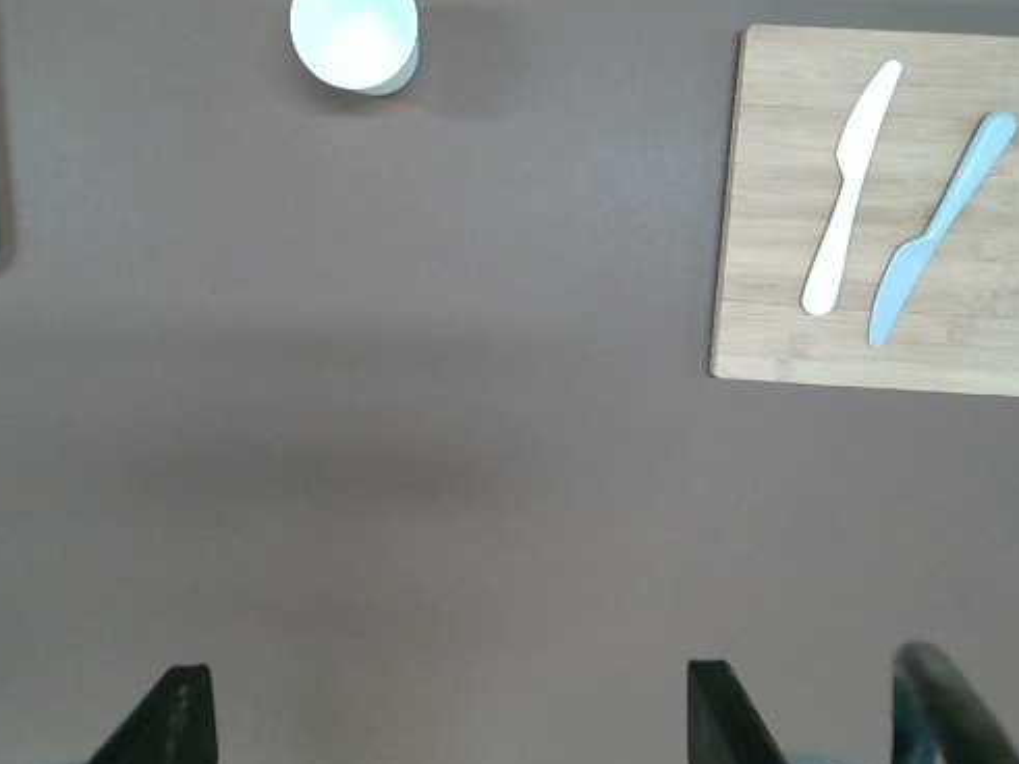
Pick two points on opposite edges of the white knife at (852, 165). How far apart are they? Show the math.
Real size ≈ 16.9 cm
Endpoints: (811, 312), (882, 64)
Apparent size = √((882 - 811)² + (312 - 64)²) = 258 px
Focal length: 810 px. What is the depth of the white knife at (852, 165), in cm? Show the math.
Depth = focal length × real size / apparent size = 810 × 16.9 / 258 = 53.1 cm
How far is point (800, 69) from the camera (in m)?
0.530
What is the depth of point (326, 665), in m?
0.630
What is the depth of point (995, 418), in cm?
57.7
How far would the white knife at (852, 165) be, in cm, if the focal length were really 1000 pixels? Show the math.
Depth = focal length × real size / apparent size = 1000 × 16.9 / 258 = 65.5 cm
